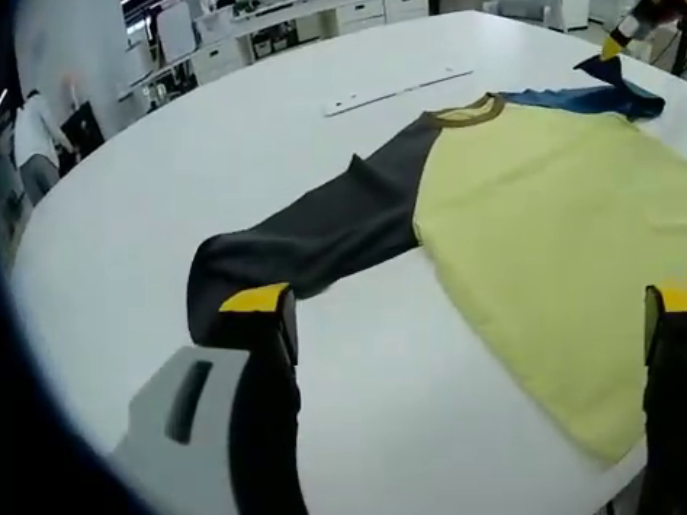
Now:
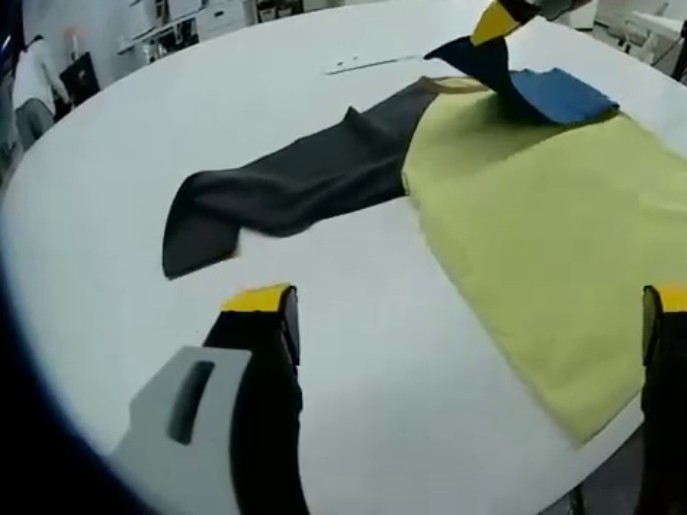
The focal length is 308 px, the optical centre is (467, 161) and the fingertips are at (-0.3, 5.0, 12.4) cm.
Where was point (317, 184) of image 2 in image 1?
[330, 243]
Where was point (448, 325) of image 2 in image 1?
[467, 368]
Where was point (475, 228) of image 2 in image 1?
[490, 272]
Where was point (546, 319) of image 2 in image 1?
[566, 355]
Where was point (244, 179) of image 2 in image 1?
[258, 242]
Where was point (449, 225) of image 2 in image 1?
[465, 272]
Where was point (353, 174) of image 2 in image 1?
[366, 228]
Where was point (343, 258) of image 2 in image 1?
[364, 316]
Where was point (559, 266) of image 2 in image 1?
[575, 299]
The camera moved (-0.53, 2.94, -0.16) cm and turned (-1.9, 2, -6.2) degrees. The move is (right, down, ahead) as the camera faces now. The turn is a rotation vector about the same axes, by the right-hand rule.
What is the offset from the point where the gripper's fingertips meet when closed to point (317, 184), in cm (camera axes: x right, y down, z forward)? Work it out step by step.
Match in image 1: (330, 243)
Lens distortion: too large to triangulate
Depth ≈ 25.0 cm
Right of the camera ≈ -13.3 cm
Down from the camera ≈ 2.1 cm
From the fingertips = (right, down, depth) − fingertips = (-13.3, 2.1, 25.0) − (-0.3, 5.0, 12.4) = (-13.0, -2.9, 12.6) cm
Between the fingers? no
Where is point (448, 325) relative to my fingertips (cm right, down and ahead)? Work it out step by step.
Match in image 1: (467, 368)
Lens distortion: too large to triangulate
Depth ≈ 17.7 cm
Right of the camera ≈ -1.2 cm
Down from the camera ≈ 10.5 cm
From the fingertips = (right, down, depth) − fingertips = (-1.2, 10.5, 17.7) − (-0.3, 5.0, 12.4) = (-0.9, 5.5, 5.3) cm
Between the fingers? no
